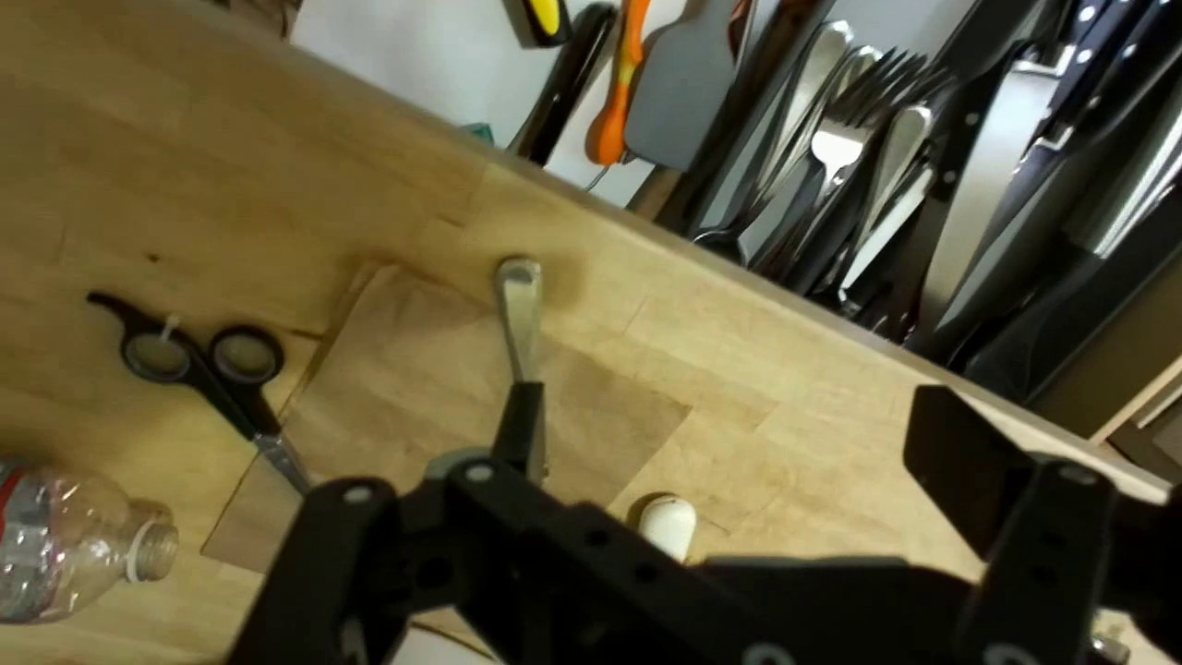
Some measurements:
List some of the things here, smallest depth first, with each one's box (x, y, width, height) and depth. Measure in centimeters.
black scissors: [87, 292, 224, 202], 29.4 cm
clear plastic bottle: [0, 457, 178, 166], 29.4 cm
gray spatula: [624, 0, 112, 171], 42.3 cm
orange handled utensil: [586, 0, 64, 190], 44.2 cm

